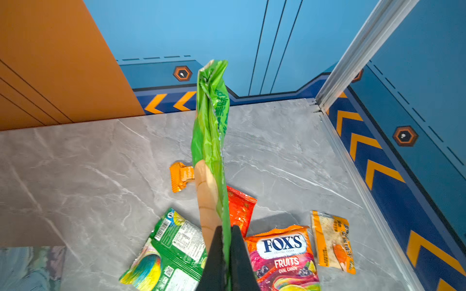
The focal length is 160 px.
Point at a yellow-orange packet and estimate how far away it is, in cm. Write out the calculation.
Pixel: (332, 242)
Endpoints: (314, 245), (349, 240)
Apparent size = √((349 - 314)² + (245 - 240)²) = 35 px
Physical size ≈ 7.2 cm
Depth = focal length · physical size / apparent size = 160 · 7.2 / 35 = 32.9 cm
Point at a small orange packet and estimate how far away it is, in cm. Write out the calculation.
Pixel: (180, 176)
Endpoints: (180, 162), (183, 188)
Apparent size = √((183 - 180)² + (188 - 162)²) = 26 px
Physical size ≈ 6.1 cm
Depth = focal length · physical size / apparent size = 160 · 6.1 / 26 = 37.5 cm
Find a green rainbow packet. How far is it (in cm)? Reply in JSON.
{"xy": [171, 251], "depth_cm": 30.1}
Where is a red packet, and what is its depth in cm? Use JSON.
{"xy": [241, 209], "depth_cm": 35.3}
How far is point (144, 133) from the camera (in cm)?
45.0
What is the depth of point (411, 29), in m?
0.33
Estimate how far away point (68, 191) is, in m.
0.37
